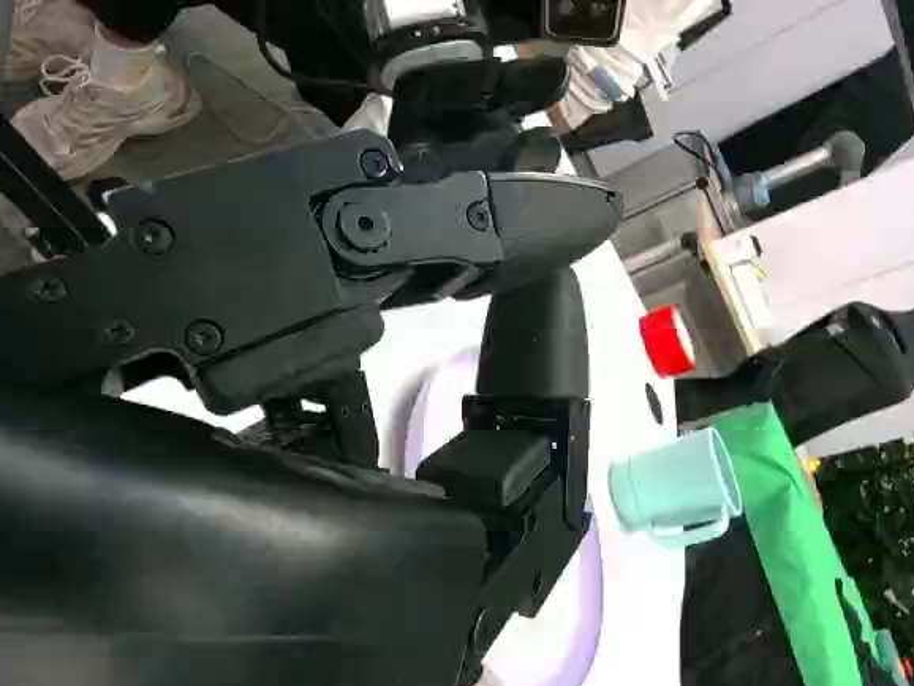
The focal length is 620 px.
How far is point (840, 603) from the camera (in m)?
1.030
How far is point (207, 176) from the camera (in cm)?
6.9
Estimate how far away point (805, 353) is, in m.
1.402
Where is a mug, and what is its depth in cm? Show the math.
Position in the image: (676, 482)
Edge pixels: (617, 513), (734, 474)
Size in pixels = √((734 − 617)² + (513 − 474)²) = 123 px
Real size ≈ 11.1 cm
Depth = focal length × real size / size in pixels = 620 × 11.1 / 123 = 56.0 cm
